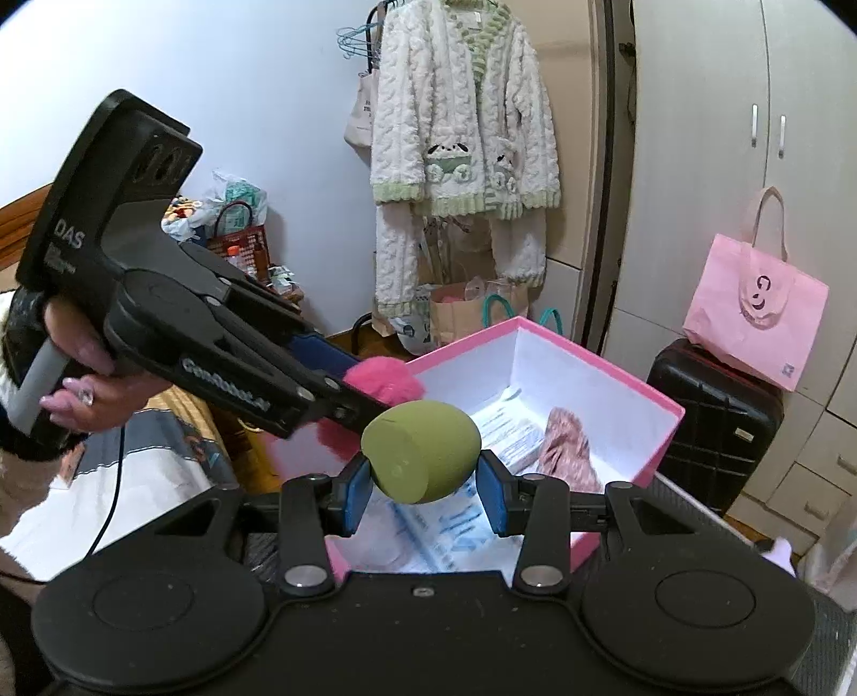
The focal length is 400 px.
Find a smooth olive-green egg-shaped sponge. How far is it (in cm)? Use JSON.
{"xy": [421, 448], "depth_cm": 12.2}
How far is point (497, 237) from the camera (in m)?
1.241
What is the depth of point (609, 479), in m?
0.360
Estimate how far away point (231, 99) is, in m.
1.014
